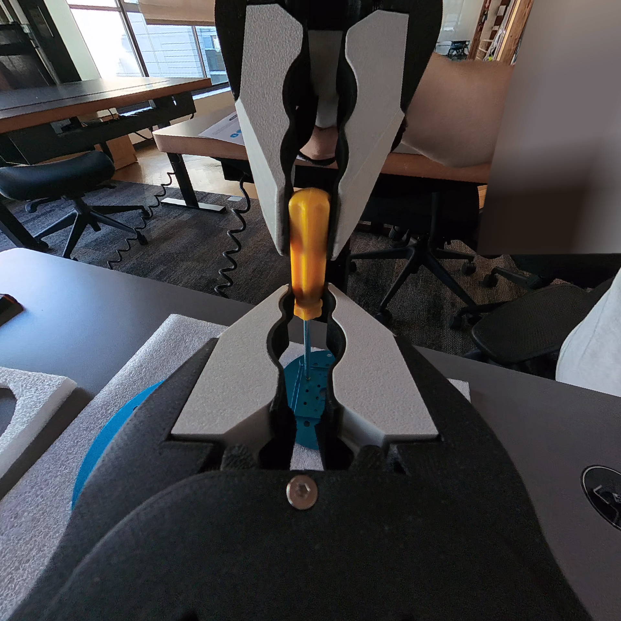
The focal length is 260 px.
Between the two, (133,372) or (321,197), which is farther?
(133,372)

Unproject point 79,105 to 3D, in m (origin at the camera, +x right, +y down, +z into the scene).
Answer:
(-0.840, -0.746, 0.949)

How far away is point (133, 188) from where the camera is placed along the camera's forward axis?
2.349 m

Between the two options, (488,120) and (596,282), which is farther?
(596,282)

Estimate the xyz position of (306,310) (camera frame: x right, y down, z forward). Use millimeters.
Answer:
(-2, 0, 131)

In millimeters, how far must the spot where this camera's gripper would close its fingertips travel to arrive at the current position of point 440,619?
131

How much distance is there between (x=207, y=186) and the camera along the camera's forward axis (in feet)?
7.695

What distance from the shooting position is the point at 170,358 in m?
0.233

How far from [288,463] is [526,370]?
355 mm

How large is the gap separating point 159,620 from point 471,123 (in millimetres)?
387

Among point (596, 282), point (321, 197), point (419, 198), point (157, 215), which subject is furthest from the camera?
point (157, 215)

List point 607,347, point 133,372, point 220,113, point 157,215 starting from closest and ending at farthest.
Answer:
point 133,372
point 607,347
point 220,113
point 157,215

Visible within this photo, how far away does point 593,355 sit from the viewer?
26.6 centimetres

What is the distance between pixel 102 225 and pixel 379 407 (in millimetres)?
2468

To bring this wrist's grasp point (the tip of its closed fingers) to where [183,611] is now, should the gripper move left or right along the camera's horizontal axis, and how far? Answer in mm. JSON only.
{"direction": "left", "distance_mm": 18}

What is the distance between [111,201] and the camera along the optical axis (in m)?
2.186

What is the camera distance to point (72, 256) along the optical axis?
5.340ft

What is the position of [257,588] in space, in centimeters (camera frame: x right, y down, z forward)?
(-0.8, 4.2, 4.0)

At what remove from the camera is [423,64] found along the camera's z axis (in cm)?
10.4

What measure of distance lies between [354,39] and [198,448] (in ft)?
0.507

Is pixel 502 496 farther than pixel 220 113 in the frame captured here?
No

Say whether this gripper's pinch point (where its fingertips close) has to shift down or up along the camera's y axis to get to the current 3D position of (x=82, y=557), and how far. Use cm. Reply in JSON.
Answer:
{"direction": "down", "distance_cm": 5.7}

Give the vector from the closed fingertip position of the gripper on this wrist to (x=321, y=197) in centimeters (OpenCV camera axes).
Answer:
(0.5, -2.9, -5.2)

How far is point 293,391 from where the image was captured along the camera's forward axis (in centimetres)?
20.0

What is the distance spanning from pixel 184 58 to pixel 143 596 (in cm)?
551.4

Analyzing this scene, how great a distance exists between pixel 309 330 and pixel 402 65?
137 mm

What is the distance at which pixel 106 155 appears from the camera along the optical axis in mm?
1460
